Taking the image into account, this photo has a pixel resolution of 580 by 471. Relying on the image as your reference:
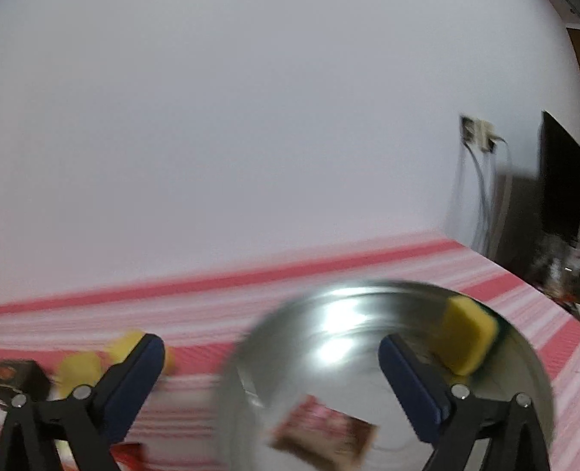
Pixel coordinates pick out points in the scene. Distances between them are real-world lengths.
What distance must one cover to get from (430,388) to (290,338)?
7.80 inches

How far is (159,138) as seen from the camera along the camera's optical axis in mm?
417

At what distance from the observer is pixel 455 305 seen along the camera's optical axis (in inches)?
9.50

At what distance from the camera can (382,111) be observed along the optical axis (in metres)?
0.52

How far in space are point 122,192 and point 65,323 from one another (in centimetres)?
26.4

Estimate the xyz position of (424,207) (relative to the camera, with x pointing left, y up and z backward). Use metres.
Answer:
(-0.345, 0.077, -0.620)

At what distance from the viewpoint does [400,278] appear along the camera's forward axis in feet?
1.50

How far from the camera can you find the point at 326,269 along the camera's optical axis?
0.49 meters

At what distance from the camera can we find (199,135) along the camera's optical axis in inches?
17.59

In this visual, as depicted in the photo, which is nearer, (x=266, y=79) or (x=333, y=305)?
(x=333, y=305)

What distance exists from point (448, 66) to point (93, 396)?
2.746 ft

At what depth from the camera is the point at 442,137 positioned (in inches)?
22.39

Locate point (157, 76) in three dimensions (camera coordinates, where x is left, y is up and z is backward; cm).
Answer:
(23.5, 30.2, -38.1)

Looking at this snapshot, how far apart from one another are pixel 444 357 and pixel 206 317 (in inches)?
12.56

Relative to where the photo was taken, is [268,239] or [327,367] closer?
[327,367]

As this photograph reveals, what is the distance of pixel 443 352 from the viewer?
0.24 metres
